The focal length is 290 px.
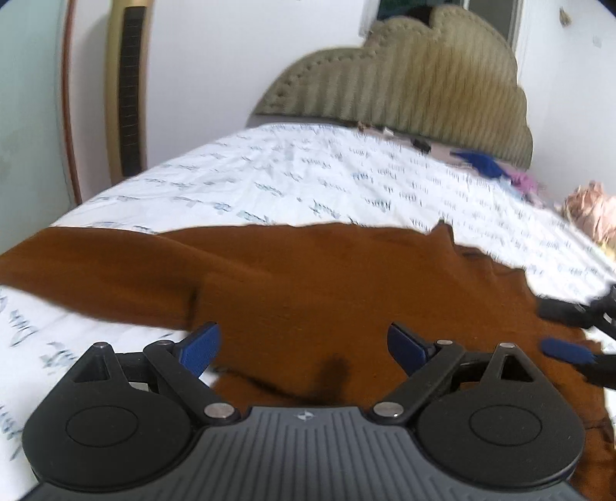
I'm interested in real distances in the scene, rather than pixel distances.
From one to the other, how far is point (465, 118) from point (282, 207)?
1.490m

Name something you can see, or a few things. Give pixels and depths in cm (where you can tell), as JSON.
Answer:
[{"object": "gold tower fan", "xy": [127, 89], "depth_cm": 58.8}, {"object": "white printed bed sheet", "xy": [270, 173], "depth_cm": 36.3}, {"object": "olive padded headboard", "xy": [415, 73], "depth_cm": 101.1}, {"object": "brown garment", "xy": [308, 277]}]

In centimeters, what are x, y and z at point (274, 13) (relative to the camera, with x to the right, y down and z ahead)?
(-10.3, -86.7, 75.1)

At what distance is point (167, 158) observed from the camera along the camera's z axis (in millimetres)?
951

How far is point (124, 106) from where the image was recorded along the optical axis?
24.15 inches

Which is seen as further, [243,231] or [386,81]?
[386,81]

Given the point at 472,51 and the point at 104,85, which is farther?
the point at 472,51

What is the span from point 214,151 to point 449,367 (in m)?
0.477

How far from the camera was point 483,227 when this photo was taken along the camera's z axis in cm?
41.3

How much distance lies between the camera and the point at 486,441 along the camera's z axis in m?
0.043

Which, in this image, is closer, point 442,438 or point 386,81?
point 442,438

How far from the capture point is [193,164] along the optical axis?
399mm

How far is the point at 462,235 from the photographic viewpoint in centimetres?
37.2

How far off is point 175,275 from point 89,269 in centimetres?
7.4

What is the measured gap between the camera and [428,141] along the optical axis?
3.987 feet

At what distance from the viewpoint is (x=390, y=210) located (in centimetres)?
35.9

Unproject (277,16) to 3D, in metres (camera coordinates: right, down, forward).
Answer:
(-0.093, -0.860, 0.763)

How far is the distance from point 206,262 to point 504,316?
0.946 ft
